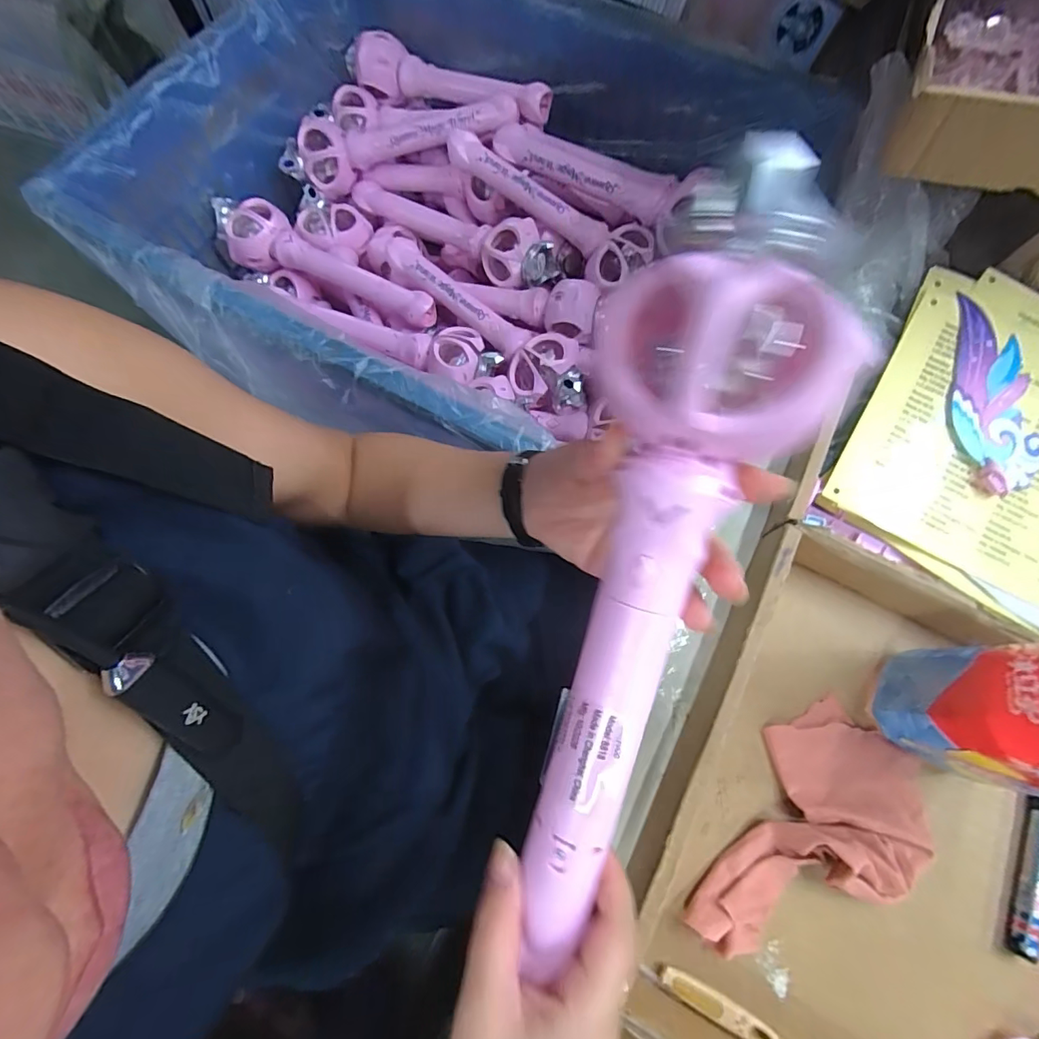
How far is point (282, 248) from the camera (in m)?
0.657
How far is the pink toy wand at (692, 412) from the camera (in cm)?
20.5
